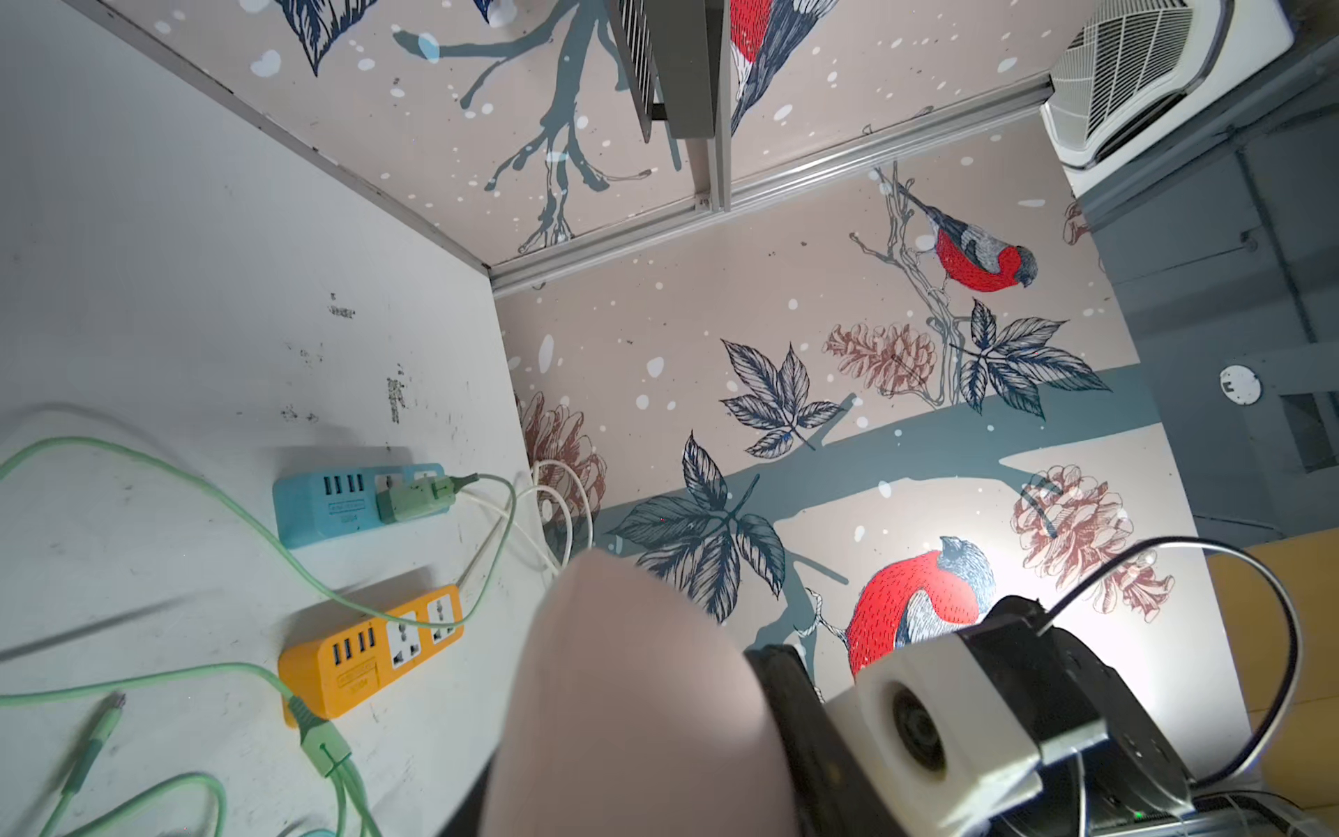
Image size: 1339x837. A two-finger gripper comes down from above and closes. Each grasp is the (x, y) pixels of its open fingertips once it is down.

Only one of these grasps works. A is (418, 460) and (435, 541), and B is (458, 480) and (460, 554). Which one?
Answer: A

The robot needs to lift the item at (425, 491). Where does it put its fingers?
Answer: [[403, 459], [403, 547]]

